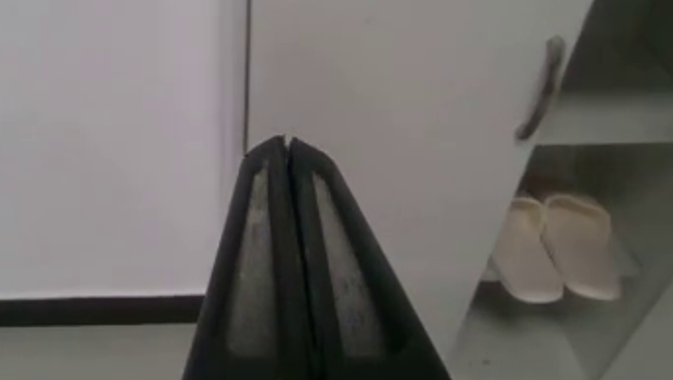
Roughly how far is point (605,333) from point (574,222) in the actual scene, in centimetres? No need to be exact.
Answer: Just about 17 cm.
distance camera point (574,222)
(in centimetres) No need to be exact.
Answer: Roughly 87 cm from the viewpoint.
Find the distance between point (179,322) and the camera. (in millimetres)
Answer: Point (179,322) sits about 1092 mm away.
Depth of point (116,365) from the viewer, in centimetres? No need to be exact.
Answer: The depth is 103 cm.
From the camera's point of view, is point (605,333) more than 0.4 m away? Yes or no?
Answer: yes
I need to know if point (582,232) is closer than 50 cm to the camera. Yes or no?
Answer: no
